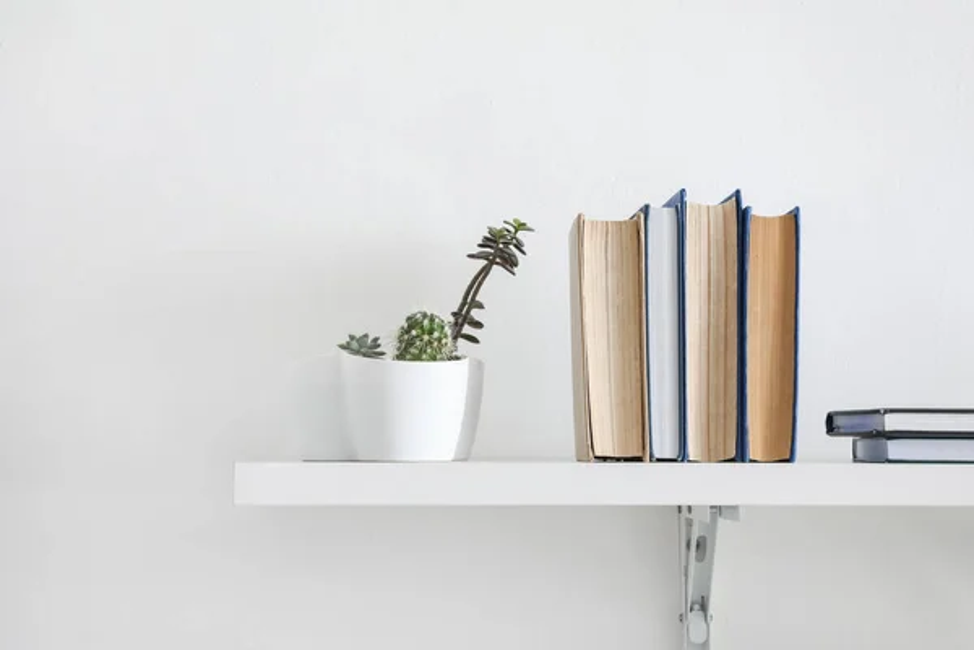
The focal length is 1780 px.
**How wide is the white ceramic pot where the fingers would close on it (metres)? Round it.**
0.1 m

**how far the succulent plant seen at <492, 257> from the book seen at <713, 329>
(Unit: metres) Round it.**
0.2 m

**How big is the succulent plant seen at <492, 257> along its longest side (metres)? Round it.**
0.1 m

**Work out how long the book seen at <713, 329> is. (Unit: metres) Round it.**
0.2 m

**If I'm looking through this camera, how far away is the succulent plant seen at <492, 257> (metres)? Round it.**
1.5 m

